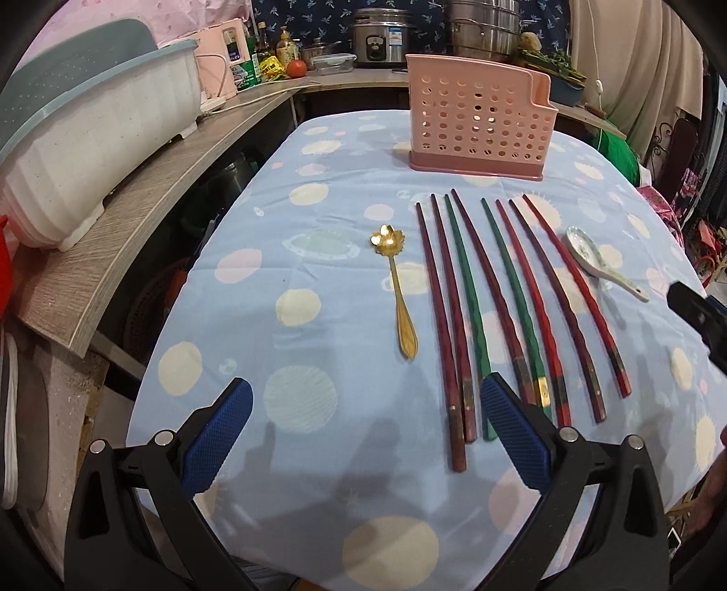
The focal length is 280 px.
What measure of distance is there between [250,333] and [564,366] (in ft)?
0.76

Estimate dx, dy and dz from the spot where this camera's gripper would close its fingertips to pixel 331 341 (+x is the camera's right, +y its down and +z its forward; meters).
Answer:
(-0.022, -0.003, 0.057)

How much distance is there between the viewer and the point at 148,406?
0.523 ft

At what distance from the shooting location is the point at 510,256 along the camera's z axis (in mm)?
223

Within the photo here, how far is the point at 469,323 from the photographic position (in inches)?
7.39

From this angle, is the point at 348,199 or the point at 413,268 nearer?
the point at 413,268

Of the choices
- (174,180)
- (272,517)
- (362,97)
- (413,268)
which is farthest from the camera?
(362,97)

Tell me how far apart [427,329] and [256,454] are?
0.14 meters

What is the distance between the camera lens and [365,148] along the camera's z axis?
1.209 ft

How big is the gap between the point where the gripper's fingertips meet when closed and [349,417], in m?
0.05

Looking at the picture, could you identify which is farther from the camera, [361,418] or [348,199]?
[348,199]

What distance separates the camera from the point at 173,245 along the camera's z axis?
0.59 metres

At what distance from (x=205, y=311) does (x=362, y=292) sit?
13.5 cm

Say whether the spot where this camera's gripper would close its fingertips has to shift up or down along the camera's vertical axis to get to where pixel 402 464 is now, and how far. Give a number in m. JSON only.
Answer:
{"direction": "down", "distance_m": 0.061}

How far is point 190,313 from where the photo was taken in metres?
0.21

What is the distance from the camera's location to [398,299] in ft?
0.67

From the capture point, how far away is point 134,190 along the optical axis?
254 mm

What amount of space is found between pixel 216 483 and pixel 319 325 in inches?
5.25

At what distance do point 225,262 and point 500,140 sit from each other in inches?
13.12

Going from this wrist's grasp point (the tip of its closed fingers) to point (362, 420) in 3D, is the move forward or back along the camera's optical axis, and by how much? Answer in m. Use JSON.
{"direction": "forward", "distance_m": 0.023}

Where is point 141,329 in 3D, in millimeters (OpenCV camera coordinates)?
(-465, 72, 442)

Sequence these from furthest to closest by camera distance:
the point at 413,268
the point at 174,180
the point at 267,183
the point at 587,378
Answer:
1. the point at 267,183
2. the point at 174,180
3. the point at 413,268
4. the point at 587,378

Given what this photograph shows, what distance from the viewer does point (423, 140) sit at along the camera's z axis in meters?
0.29

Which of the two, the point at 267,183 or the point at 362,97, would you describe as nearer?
the point at 267,183

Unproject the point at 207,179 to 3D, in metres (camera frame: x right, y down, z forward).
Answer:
(-0.356, -0.262, 0.526)

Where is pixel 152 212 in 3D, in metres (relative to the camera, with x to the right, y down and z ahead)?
(-0.207, -0.080, 0.206)

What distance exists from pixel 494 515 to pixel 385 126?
0.53 m
